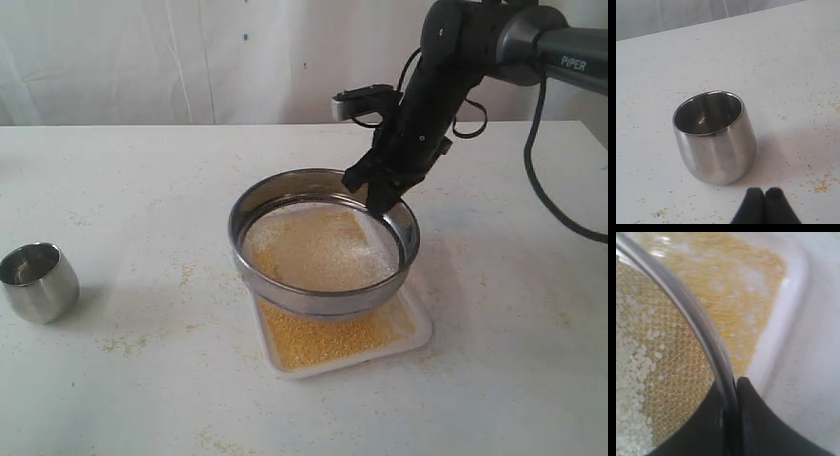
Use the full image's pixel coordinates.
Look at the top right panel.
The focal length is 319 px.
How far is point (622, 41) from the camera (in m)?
0.67
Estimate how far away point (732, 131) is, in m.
0.28
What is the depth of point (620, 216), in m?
0.31
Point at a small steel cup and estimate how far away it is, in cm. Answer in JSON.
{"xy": [714, 137], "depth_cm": 26.9}
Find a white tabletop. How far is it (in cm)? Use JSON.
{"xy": [838, 178], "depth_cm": 30.7}
